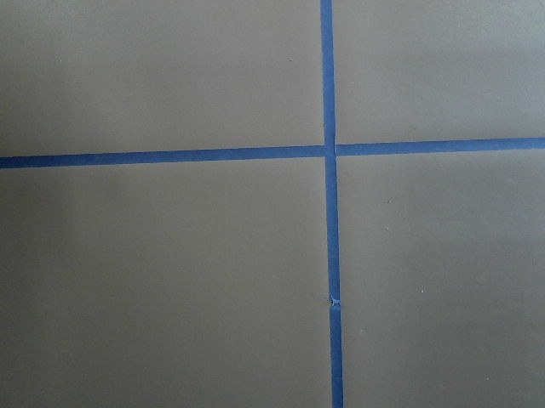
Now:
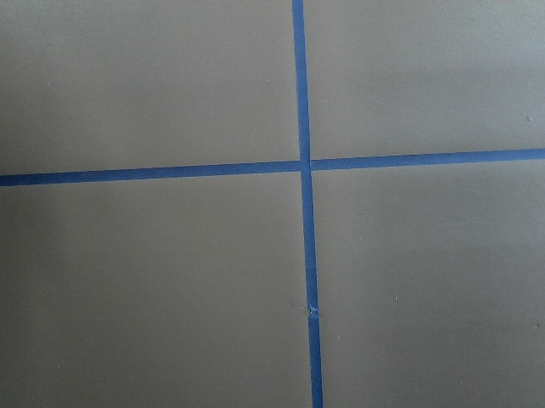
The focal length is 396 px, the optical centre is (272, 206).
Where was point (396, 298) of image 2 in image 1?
[422, 291]
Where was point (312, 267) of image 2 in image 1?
[335, 257]
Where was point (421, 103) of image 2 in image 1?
[454, 86]
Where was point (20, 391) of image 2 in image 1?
[31, 379]
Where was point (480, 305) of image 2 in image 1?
[510, 299]
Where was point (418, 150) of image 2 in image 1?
[450, 135]
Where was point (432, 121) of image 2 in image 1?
[465, 106]
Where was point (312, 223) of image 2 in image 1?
[335, 212]
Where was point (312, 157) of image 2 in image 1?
[338, 142]
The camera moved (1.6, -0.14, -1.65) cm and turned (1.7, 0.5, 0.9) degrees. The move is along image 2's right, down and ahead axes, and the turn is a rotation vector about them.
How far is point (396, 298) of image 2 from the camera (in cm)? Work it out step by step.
In image 1: (422, 291)
Lens distortion: small
Corrected for the turn = (422, 291) rotated by (-1.7, -0.5, -0.9) degrees = (420, 301)
Parallax in x = 420 - 396 = 24 px
Pixels from centre = 420 - 272 = 148 px
Depth = (focal length · move right - pixels from centre · move ahead) / parallax = (396 · 1.6 - 148 · (-1.65)) / 24 = (633.6 - (-244.2)) / 24 = 877.8 / 24 = 36.6 cm
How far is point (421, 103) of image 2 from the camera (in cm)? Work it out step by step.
In image 1: (454, 86)
Lens distortion: small
Corrected for the turn = (454, 86) rotated by (-1.7, -0.5, -0.9) degrees = (447, 96)
Parallax in x = 447 - 421 = 26 px
Pixels from centre = 447 - 272 = 175 px
Depth = (focal length · move right - pixels from centre · move ahead) / parallax = (396 · 1.6 - 175 · (-1.65)) / 26 = (633.6 - (-288.75)) / 26 = 922.35 / 26 = 35.5 cm
